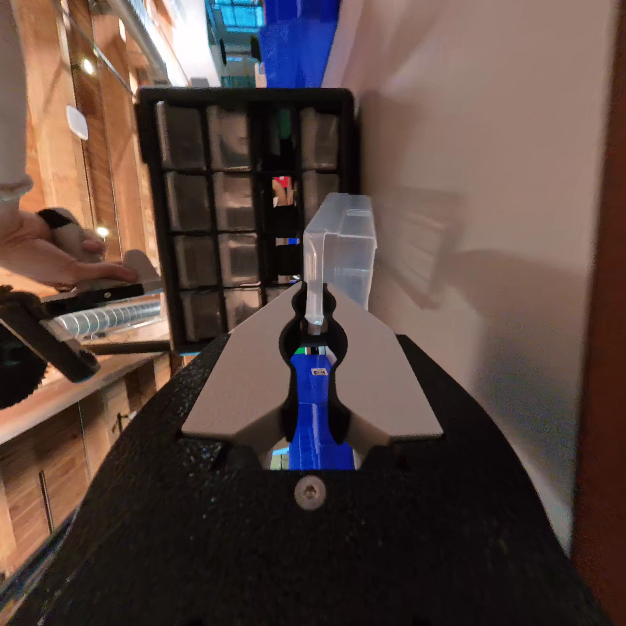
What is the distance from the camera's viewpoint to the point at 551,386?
81 millimetres

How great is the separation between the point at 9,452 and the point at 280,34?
3643mm

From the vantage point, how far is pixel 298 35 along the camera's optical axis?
0.351m

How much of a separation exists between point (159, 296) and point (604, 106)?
4.504 meters

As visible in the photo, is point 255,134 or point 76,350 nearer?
point 255,134

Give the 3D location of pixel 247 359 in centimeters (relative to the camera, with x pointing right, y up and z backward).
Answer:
(-2.1, -1.5, -8.6)

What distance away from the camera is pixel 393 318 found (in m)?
0.204

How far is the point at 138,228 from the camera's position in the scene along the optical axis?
13.802 feet

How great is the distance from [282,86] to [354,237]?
0.503 metres

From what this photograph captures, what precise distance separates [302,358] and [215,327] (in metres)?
0.345

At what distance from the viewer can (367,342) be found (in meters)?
0.093

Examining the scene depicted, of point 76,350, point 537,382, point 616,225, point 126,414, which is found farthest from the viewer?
point 126,414

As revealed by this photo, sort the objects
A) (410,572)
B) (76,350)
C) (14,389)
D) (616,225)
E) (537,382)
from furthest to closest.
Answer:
(14,389)
(76,350)
(537,382)
(616,225)
(410,572)

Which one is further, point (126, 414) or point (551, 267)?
point (126, 414)

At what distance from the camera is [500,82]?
9.5cm

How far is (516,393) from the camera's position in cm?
9.4

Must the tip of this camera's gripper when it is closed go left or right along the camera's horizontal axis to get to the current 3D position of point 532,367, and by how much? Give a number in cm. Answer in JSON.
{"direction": "right", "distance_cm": 7.3}

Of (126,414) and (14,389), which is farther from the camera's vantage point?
(126,414)

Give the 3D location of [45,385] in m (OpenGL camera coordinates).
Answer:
(-2.242, -0.605, -2.201)

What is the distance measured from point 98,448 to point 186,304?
437.1 cm

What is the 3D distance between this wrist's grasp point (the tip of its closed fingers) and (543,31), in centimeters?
12.3

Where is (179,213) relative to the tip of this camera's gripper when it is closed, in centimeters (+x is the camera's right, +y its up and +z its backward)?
(-13.6, 8.7, -11.5)

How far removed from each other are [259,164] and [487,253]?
254 millimetres

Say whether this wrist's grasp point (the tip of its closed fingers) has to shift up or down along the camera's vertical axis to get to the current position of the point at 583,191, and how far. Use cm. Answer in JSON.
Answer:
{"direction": "up", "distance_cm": 1.8}

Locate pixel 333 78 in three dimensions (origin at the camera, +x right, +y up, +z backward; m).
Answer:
(0.030, 0.346, -0.387)

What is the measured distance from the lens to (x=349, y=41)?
29.3 cm

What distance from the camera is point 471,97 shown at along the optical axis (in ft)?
0.359
